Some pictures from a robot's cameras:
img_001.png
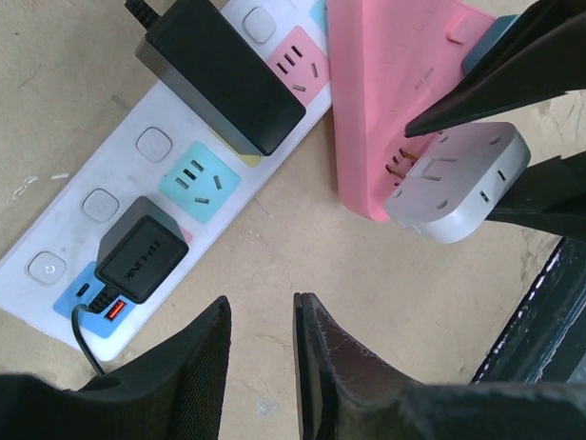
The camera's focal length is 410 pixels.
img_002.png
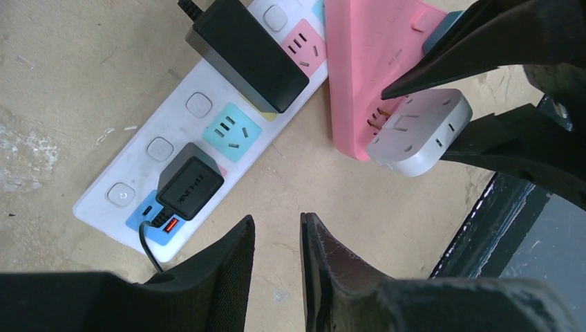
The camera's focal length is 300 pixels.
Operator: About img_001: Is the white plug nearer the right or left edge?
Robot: right
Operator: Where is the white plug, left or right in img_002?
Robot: right
